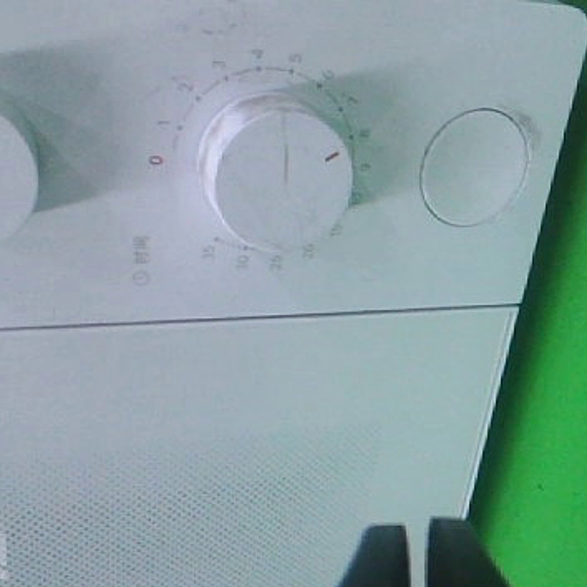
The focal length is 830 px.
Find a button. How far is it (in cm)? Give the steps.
Location: (475, 164)
Opposite edges: (431, 210), (517, 124)
Size in the image = √((517 − 431)² + (210 − 124)²) = 122 px
True size ≈ 3.4 cm
Depth = focal length × true size ÷ size in the image = 830 × 3.4 ÷ 122 = 23.1 cm
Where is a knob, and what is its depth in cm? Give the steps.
Location: (279, 161)
Opposite edges: (240, 100), (311, 241)
Size in the image = √((311 − 240)² + (241 − 100)²) = 158 px
True size ≈ 3.8 cm
Depth = focal length × true size ÷ size in the image = 830 × 3.8 ÷ 158 = 20.0 cm
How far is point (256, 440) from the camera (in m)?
0.263
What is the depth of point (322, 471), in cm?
28.0
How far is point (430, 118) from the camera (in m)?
0.225
